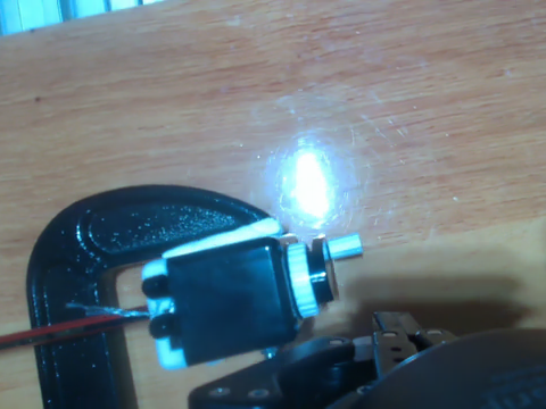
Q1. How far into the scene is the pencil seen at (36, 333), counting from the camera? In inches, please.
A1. Approximately 9.7 in.

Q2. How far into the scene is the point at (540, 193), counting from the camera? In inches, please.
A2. Approximately 10.8 in.

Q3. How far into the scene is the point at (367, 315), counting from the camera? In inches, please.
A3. Approximately 11.1 in.

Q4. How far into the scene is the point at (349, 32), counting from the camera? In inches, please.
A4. Approximately 11.5 in.

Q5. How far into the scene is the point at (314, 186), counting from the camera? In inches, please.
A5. Approximately 11.4 in.

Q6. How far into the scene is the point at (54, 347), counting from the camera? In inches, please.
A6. Approximately 11.3 in.

